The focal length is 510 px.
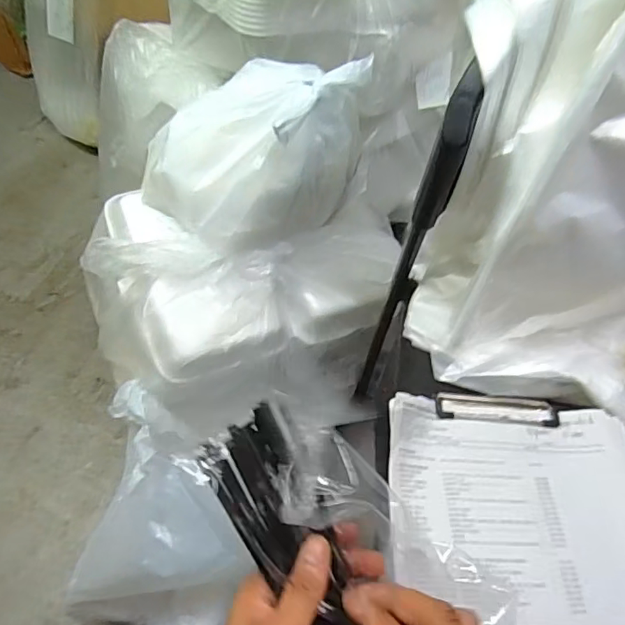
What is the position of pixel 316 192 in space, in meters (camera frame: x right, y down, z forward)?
(0.005, -0.155, 0.659)

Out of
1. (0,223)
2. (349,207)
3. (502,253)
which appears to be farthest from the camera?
(0,223)

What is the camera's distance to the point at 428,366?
518mm

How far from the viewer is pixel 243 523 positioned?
0.301 metres

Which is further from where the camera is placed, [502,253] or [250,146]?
[250,146]

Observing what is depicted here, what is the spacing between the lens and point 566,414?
1.582 ft

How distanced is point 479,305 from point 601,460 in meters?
0.173

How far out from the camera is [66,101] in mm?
1330

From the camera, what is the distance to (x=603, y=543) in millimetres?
413

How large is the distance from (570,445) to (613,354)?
133 mm

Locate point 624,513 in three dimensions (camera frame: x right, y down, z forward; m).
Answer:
(0.262, 0.169, 0.431)

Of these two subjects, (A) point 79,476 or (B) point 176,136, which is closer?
(B) point 176,136

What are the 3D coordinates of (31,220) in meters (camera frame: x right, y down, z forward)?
(-0.683, -0.223, 1.246)

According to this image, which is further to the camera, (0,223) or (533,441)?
(0,223)

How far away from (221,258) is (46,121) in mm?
1166

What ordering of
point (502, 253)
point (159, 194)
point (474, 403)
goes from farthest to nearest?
point (159, 194)
point (474, 403)
point (502, 253)

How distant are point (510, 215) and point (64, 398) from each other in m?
0.856

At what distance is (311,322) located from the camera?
0.725 metres

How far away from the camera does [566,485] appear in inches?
17.40

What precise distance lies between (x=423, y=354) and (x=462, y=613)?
27.6cm

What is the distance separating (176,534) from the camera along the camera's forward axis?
0.619m

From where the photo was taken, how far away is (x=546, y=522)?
1.384ft

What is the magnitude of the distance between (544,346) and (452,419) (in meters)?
0.180
